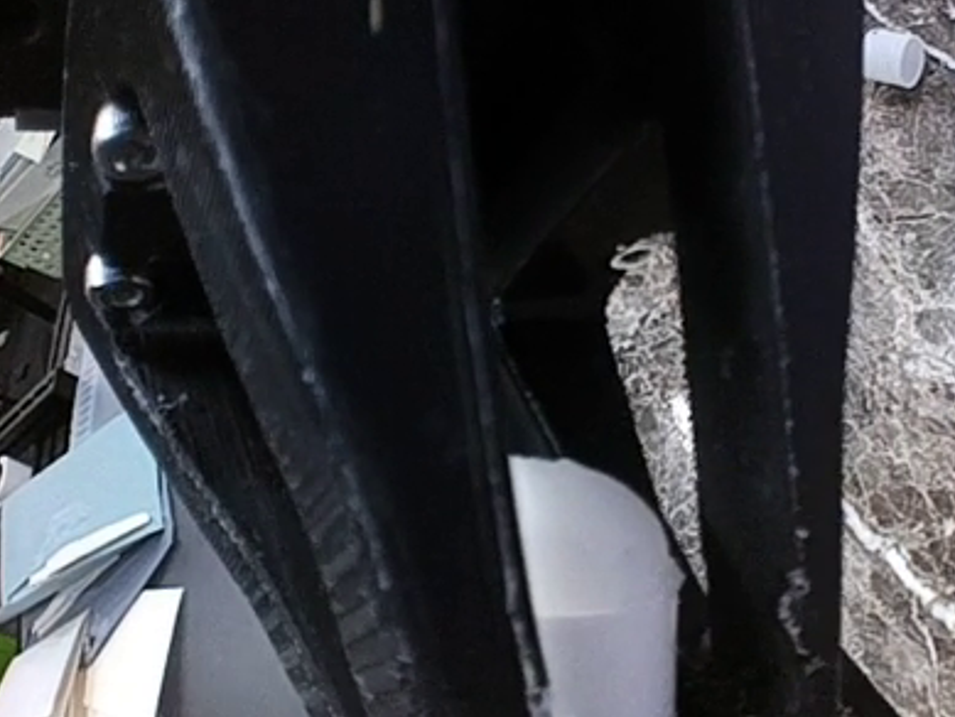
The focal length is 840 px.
Which way along the left-right axis of the frame is the hand from the small white cap located at (892, 52)? left
Should the gripper be moved down or up in the picture so that it moves toward the small white cap located at (892, 52)? up
